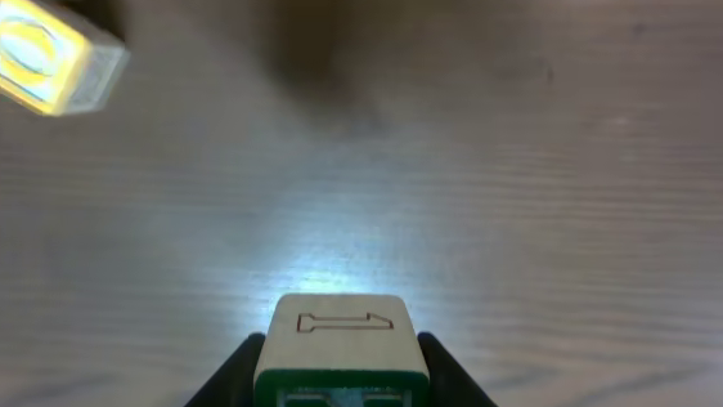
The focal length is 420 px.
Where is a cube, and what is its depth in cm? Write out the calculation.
Position in the image: (340, 378)
Edges: (257, 368), (426, 368)
Apparent size = 426 - 257 = 169 px
Actual size ~ 2.9 cm
Distance = focal length * actual size / apparent size = 420 * 2.9 / 169 = 7.2 cm
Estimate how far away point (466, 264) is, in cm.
19.5
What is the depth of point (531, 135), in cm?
17.8
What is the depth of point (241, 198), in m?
0.181
